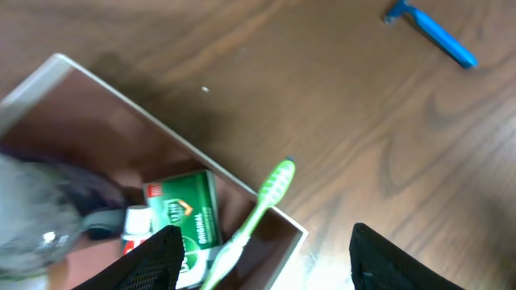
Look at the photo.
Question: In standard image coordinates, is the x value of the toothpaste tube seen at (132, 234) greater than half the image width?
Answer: no

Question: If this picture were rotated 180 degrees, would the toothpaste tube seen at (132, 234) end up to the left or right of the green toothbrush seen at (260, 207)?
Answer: right

